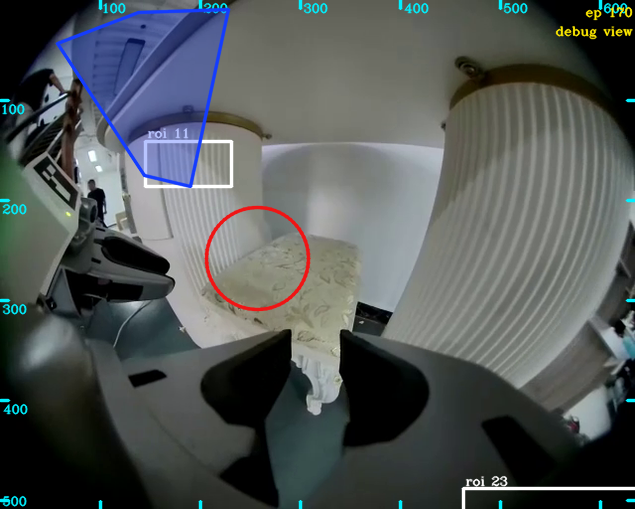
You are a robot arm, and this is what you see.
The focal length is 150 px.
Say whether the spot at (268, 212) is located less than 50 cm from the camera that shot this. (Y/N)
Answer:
N
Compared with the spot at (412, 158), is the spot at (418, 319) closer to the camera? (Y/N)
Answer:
Y
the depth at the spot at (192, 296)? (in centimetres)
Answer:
I'd estimate 33.0 cm.
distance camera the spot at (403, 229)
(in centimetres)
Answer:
Depth: 49.2 cm.
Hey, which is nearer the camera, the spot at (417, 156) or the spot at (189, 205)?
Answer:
The spot at (189, 205), I think.
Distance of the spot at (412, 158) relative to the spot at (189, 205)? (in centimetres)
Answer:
It comes to 63.2 cm.
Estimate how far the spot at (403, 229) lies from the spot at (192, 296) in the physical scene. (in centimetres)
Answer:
About 69.9 cm apart.
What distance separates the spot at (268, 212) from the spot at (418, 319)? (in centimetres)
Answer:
Roughly 73.4 cm in a straight line.
